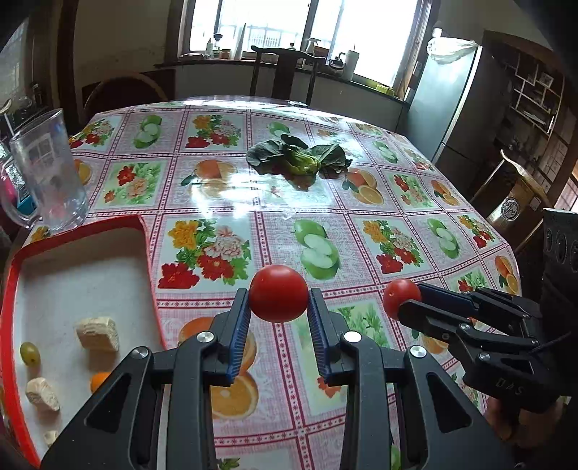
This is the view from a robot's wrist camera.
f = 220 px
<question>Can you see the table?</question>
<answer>yes</answer>
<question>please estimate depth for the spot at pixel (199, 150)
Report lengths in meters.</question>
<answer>Close to 0.328 metres.</answer>
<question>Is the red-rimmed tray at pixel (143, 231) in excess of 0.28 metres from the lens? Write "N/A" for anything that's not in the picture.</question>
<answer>no</answer>
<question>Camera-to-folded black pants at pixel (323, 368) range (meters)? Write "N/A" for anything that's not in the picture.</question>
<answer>N/A</answer>
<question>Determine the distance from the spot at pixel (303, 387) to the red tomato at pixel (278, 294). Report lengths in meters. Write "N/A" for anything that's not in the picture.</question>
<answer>Just about 0.107 metres.</answer>
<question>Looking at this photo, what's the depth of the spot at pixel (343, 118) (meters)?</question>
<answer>I'd say 0.487 metres.</answer>
